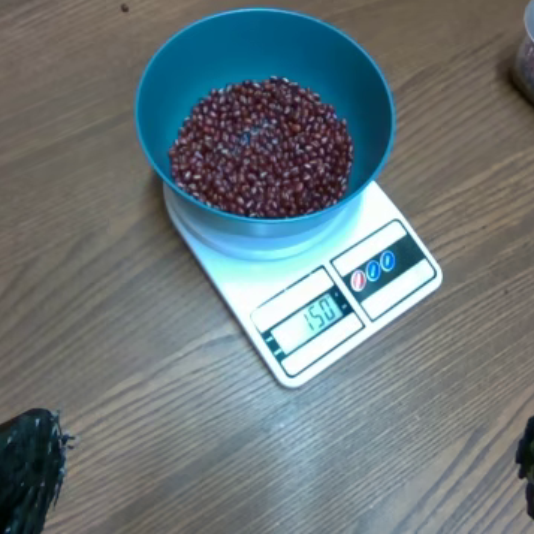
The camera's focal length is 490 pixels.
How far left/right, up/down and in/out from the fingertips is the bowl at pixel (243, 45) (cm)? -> left: 4.1 cm / up: 6.1 cm / forward: 32.0 cm
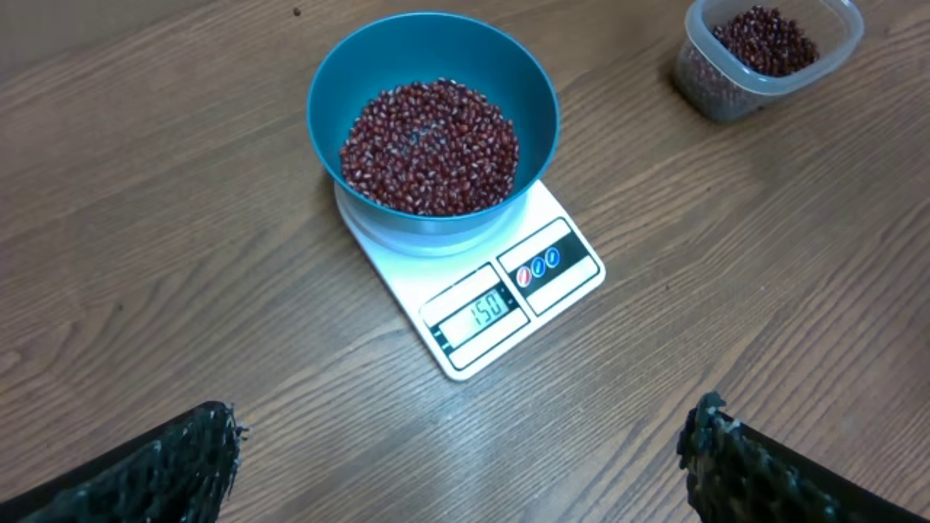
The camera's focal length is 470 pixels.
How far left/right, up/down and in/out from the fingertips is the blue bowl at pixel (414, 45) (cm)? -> left: 3.9 cm / up: 6.3 cm / forward: 31.9 cm
